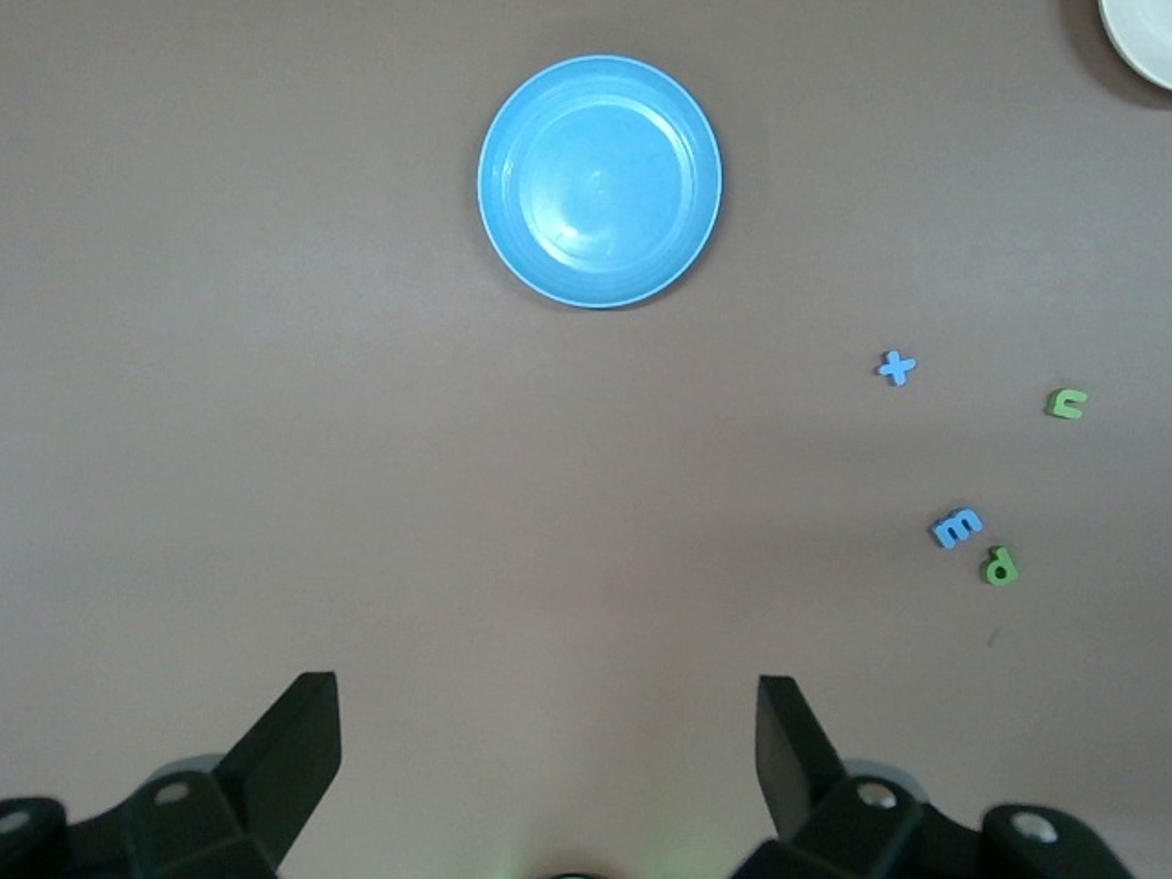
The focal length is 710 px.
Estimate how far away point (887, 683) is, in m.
0.65
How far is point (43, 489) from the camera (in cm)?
66.6
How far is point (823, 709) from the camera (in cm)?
65.5
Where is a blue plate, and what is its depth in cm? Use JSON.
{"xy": [599, 156], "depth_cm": 59.3}
